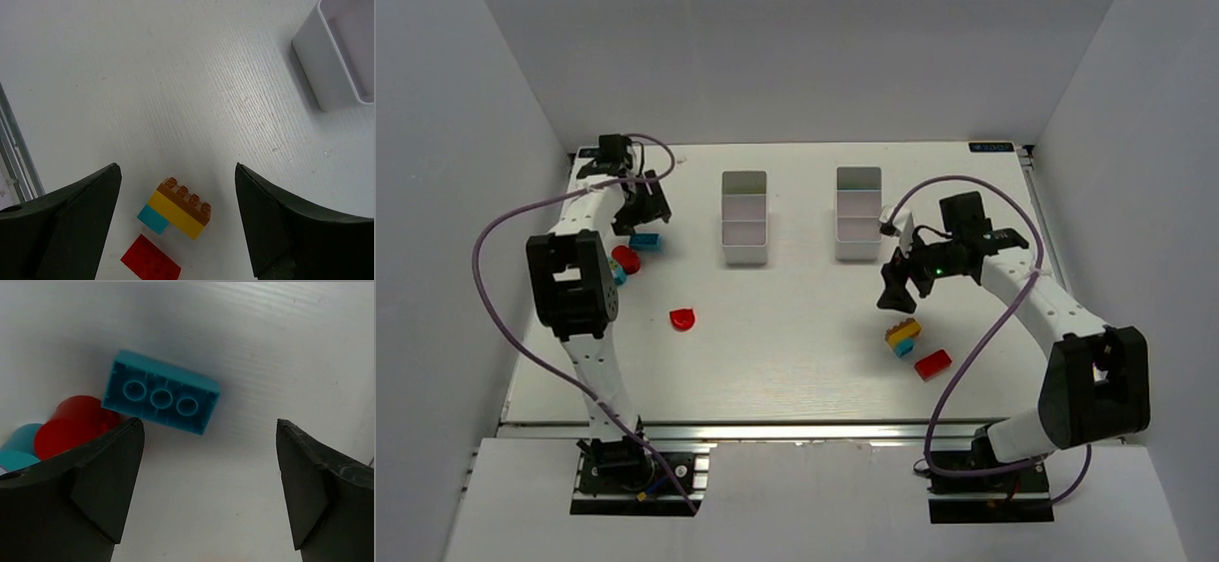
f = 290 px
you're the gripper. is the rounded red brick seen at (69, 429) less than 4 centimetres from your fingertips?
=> no
